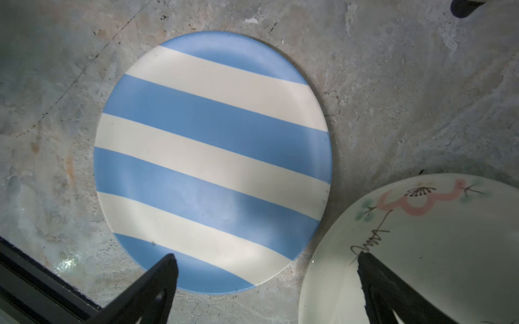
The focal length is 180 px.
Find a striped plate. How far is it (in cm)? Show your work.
Location: (213, 151)
Opposite edges: (106, 102), (319, 220)
Span in the image = sqrt((319 - 106)**2 + (220 - 102)**2) = 244 px
Real span ~ 20.3 cm
Depth = focal length * real span / span in the image = 180 * 20.3 / 244 = 15.0 cm
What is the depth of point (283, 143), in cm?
15.3
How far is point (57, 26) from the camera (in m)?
0.173
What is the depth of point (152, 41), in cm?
16.4
